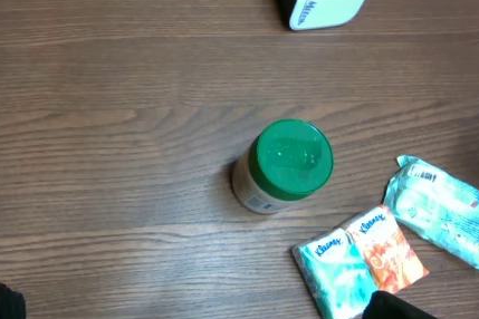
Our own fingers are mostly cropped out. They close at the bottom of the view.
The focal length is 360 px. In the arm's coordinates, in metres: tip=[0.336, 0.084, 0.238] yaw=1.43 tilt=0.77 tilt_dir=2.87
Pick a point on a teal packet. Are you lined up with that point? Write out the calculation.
Teal packet: at (462, 220)
Going straight down, the gripper lands at: (155, 295)
Offset right in the picture ≈ 0.302 m
Offset up in the picture ≈ 0.074 m
Picture right, in the arm's axes = (cos(yaw), sin(yaw)) = (cos(1.43), sin(1.43)) = (0.140, 0.990)
Picture up, in the arm's axes = (-sin(yaw), cos(yaw)) = (-0.990, 0.140)
Move = offset right × picture right + offset up × picture up = 0.302 × (0.140, 0.990) + 0.074 × (-0.990, 0.140) = (-0.031, 0.309) m
Target = tip + move = (0.336, 0.084) + (-0.031, 0.309) = (0.305, 0.393) m
Length of the move = √((-0.031)² + 0.309²) = 0.311 m
Lined up (within 0.02 m)? 0.311 ≥ 0.02, so no
